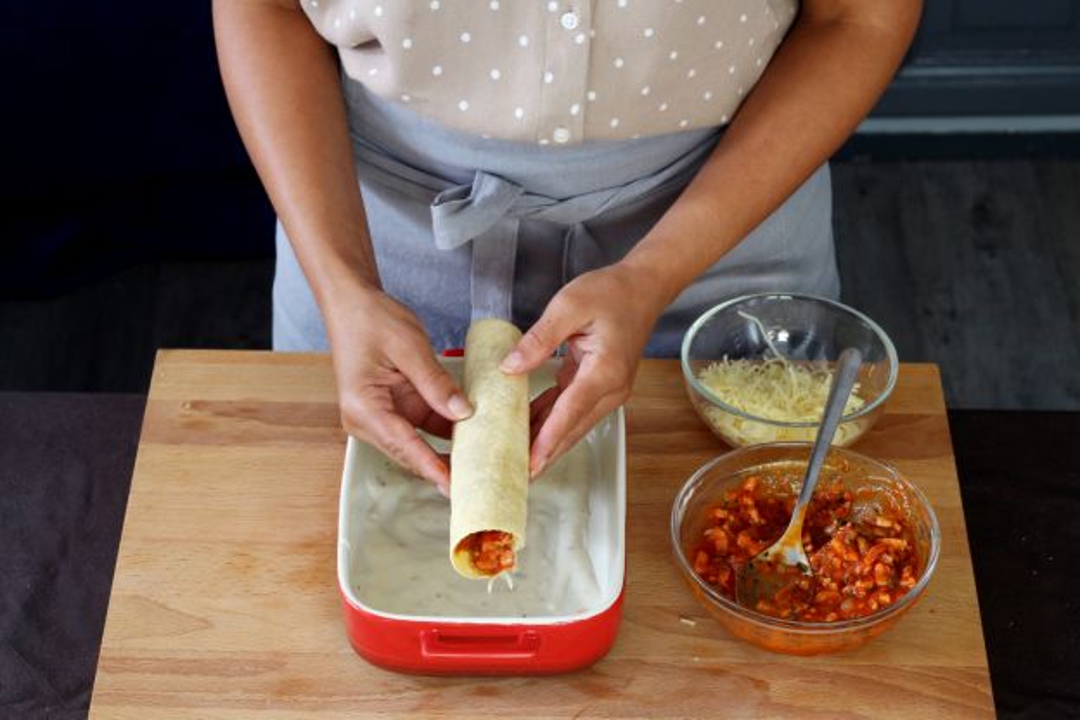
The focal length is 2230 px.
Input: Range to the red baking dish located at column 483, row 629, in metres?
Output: 1.391
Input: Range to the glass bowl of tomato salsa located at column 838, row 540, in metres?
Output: 1.469
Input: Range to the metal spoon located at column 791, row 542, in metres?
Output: 1.472
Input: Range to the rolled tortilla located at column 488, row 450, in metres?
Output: 1.433
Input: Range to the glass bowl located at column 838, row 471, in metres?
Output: 1.529
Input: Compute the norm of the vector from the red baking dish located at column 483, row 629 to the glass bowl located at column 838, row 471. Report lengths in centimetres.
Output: 29.1
